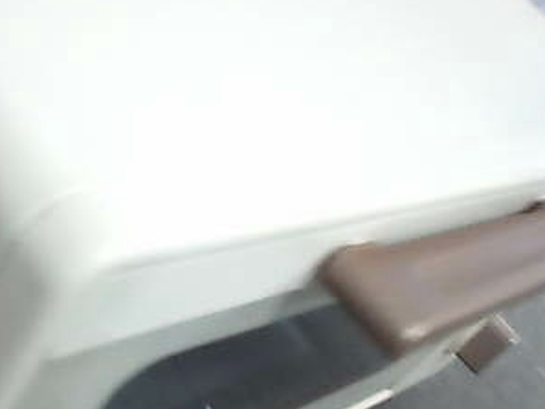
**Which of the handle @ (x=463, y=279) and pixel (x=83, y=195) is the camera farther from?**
The handle @ (x=463, y=279), I'd say.

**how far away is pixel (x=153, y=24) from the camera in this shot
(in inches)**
About 7.5 inches from the camera.

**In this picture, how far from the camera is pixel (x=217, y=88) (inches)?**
Its depth is about 7.3 inches.

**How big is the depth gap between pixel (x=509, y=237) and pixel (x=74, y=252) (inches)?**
Roughly 5.0 inches.

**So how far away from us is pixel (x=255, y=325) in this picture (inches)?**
It's roughly 8.0 inches from the lens.

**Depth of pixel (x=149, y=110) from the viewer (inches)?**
6.5 inches, roughly.

